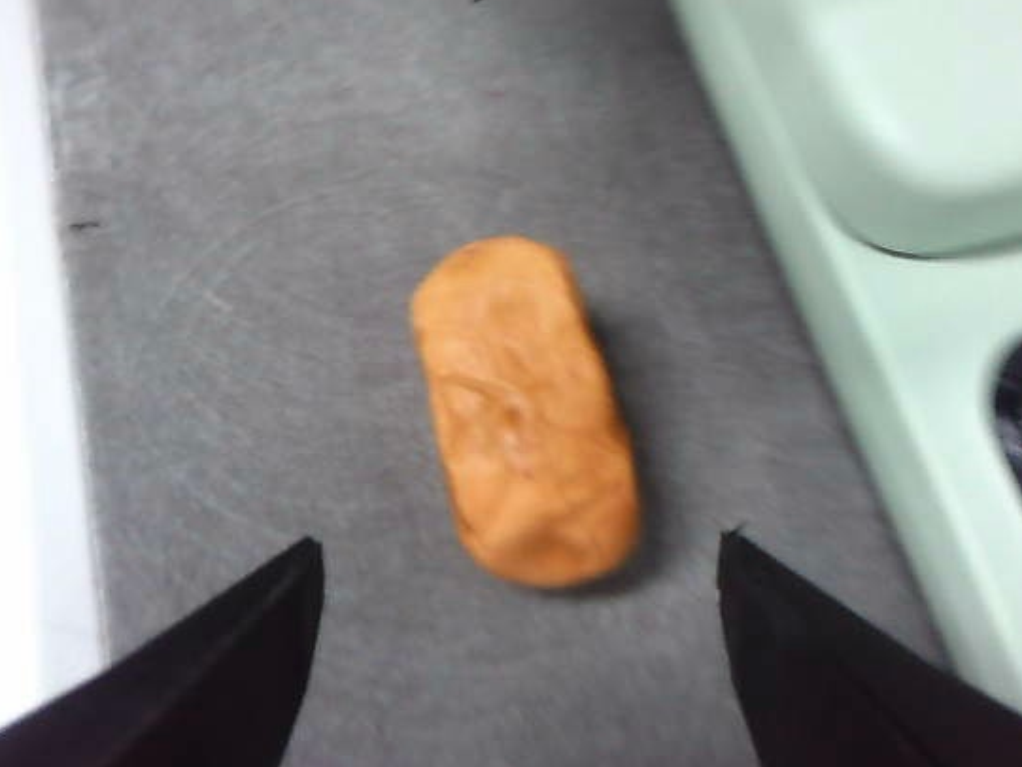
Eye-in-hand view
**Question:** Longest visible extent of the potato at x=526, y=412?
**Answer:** About 9.3 cm

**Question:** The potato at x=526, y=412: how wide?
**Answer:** About 4.6 cm

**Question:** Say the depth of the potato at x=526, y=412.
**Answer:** About 20.7 cm

